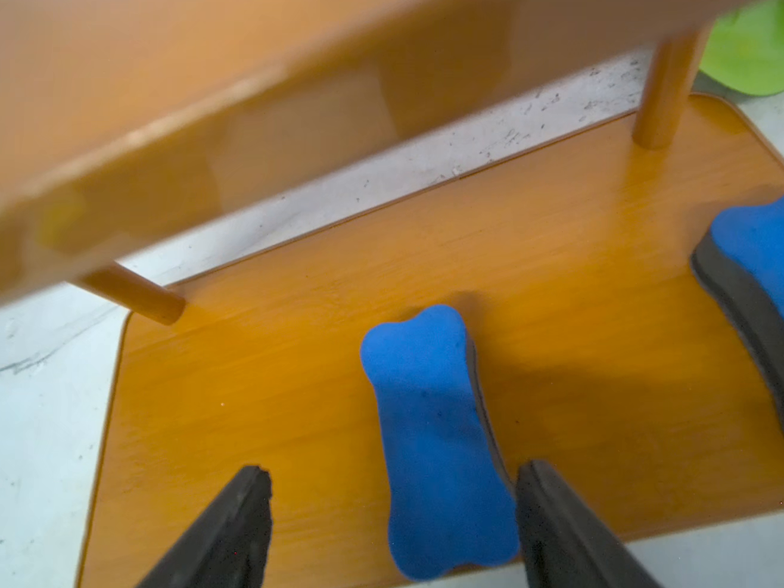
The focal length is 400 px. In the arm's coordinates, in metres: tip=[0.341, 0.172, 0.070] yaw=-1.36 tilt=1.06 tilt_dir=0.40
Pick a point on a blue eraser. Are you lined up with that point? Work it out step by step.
Blue eraser: at (434, 431)
Going straight down, the gripper lands at: (418, 492)
Error right in the picture ≈ 0.005 m
Error up in the picture ≈ 0.015 m
Picture right, in the arm's axes = (cos(yaw), sin(yaw)) = (cos(-1.36), sin(-1.36)) = (0.209, -0.978)
Picture up, in the arm's axes = (-sin(yaw), cos(yaw)) = (0.978, 0.209)
Move = error right * picture right + error up * picture up = 0.005 * (0.209, -0.978) + 0.015 * (0.978, 0.209) = (0.016, -0.002) m
Goal = tip + move = (0.341, 0.172) + (0.016, -0.002) = (0.357, 0.170) m
Length of the move = sqrt(0.016^2 + (-0.002)^2) = 0.016 m
Lined up (within 0.02 m)? 0.016 < 0.02, so yes
